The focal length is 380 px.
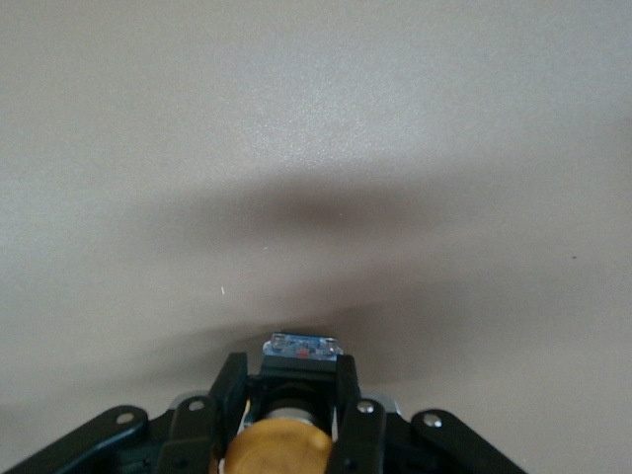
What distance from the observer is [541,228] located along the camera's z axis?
0.181 m

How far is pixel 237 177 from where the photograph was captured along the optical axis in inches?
7.13

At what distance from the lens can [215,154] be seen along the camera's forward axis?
0.180 m

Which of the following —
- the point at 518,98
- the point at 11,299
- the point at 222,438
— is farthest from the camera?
the point at 11,299

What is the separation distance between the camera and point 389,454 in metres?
0.105

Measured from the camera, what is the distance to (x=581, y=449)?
20.0 cm

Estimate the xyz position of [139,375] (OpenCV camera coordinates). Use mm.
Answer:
(-95, 73, 201)

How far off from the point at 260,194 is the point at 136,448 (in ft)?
0.373

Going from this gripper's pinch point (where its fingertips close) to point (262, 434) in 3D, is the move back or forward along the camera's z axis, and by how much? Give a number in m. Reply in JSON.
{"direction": "back", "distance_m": 0.045}

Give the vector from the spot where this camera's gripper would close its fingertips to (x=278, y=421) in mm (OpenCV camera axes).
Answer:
(-2, -1, -41)

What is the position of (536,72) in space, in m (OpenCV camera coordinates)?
(0.097, -0.074, 0.169)

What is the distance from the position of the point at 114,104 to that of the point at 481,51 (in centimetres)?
16.9

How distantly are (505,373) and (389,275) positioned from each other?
80 millimetres

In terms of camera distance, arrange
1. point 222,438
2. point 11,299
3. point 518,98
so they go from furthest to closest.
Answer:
point 11,299
point 518,98
point 222,438

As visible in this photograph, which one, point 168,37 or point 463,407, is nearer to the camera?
point 168,37

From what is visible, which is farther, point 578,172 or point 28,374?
point 28,374

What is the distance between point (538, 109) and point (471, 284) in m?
0.086

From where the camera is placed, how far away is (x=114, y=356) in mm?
200

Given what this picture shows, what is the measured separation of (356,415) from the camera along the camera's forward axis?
4.40 inches

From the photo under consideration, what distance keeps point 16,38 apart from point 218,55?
0.093 metres

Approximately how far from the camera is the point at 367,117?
6.87 inches

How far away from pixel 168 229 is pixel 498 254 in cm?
16.1

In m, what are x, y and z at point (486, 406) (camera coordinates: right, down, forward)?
(0.087, 0.087, 0.198)

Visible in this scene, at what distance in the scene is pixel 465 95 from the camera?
0.171 m

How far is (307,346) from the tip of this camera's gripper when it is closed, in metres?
0.018

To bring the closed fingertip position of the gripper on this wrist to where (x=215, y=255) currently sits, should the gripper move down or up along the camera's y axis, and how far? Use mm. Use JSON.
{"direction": "up", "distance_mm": 52}
